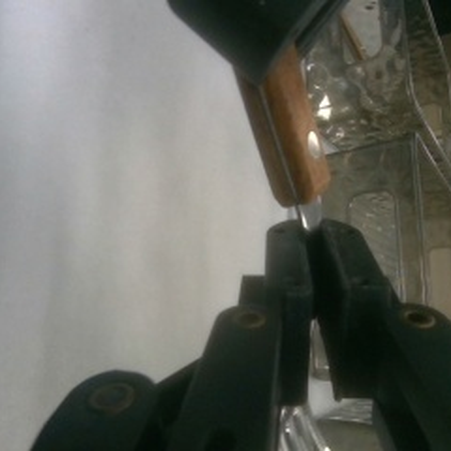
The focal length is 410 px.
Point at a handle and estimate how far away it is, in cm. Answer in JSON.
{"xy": [275, 100], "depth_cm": 8.2}
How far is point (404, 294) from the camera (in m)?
0.24
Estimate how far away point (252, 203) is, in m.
0.23
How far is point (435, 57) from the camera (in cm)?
47.2
